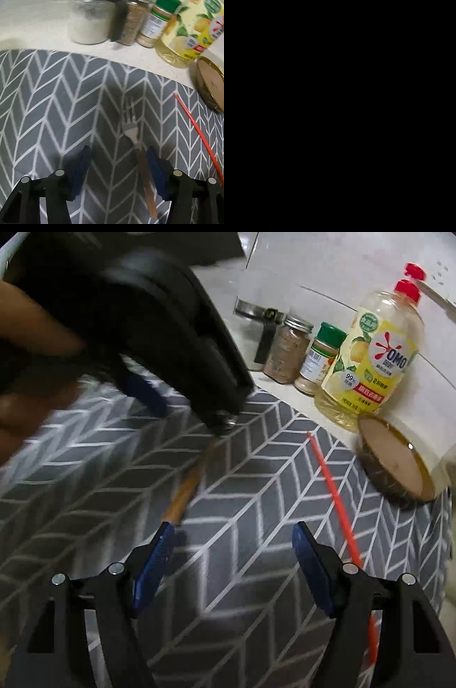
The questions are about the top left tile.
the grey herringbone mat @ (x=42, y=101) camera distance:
0.131 metres.
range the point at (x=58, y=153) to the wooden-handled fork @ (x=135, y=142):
0.087 metres.
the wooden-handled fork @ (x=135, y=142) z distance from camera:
0.141 metres.
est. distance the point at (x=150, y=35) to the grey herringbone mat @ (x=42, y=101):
0.206 metres.
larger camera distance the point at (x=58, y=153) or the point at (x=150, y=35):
The point at (x=150, y=35).
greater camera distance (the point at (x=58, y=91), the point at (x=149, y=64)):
The point at (x=149, y=64).
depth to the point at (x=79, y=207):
0.101 metres.
